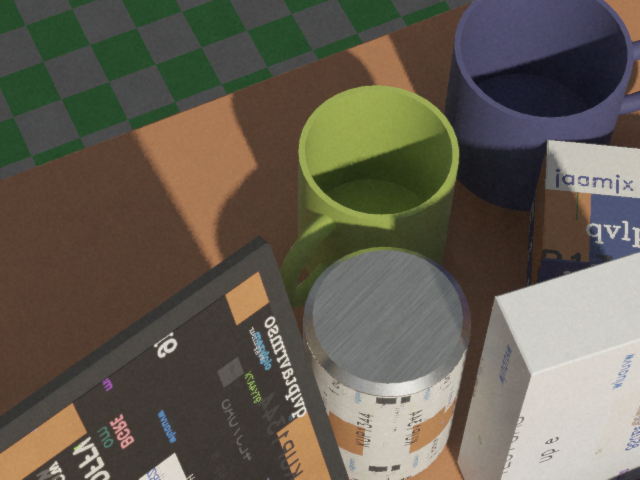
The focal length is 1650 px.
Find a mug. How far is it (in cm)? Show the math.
Location: (371, 174)
Edges: (298, 190), (449, 213)
Apparent size = sqrt((449 - 298)**2 + (213 - 190)**2) = 153 px
True size ~ 7.5 cm
Distance = focal length * true size / apparent size = 1650 * 7.5 / 153 = 80.9 cm
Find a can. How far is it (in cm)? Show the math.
Location: (387, 358)
Edges: (311, 363), (464, 363)
Apparent size = 464 - 311 = 153 px
True size ~ 6.7 cm
Distance = focal length * true size / apparent size = 1650 * 6.7 / 153 = 72.3 cm
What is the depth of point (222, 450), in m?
0.692
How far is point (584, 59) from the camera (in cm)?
88.7
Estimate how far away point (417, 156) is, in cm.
85.0
